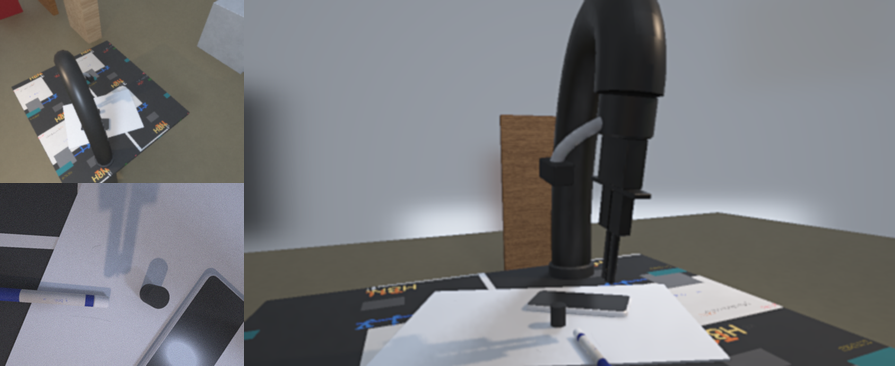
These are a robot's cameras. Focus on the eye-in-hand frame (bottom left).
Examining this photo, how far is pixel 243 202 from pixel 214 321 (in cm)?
14.2

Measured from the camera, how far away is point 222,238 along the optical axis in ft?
0.71

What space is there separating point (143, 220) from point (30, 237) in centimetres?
11.1

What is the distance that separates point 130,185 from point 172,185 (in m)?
0.05

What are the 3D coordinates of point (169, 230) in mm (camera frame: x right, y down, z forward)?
(51, -47, 204)

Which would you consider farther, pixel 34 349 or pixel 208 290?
pixel 208 290

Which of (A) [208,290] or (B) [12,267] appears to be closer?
(B) [12,267]

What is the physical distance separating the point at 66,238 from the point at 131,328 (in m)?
0.11

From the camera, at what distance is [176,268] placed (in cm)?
20.7

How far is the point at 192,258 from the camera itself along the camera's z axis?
0.21 metres

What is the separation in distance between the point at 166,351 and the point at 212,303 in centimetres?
7.2

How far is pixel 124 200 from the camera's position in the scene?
0.19m

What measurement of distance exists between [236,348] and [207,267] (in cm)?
10.4

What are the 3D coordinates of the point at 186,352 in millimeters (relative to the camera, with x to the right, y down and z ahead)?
(68, 83, 204)

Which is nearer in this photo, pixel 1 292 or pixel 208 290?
pixel 1 292

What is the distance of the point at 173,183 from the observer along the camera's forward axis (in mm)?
203

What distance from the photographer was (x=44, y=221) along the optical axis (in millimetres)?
180

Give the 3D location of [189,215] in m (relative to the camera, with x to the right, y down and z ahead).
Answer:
(0.074, -0.064, 0.208)

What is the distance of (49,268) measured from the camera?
0.590ft

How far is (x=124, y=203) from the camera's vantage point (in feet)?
0.63

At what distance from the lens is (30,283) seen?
180 millimetres
